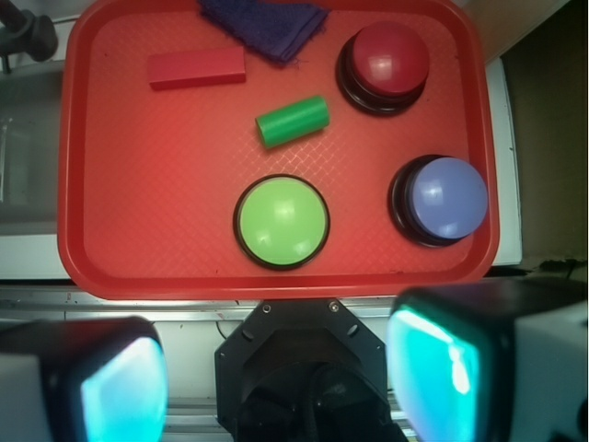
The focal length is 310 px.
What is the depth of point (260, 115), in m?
0.27
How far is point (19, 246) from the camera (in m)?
0.28
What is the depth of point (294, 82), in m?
0.29
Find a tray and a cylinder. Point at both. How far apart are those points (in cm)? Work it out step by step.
Tray: at (139, 231), depth: about 28.0 cm
Cylinder: at (293, 121), depth: about 26.2 cm
Offset in the image plane: about 17.2 cm
Depth offset = 28.0 - 26.2 = 1.8 cm
Distance = sqrt(offset in the image plane^2 + depth offset^2) = sqrt(17.2^2 + 1.8^2) = 17.3 cm
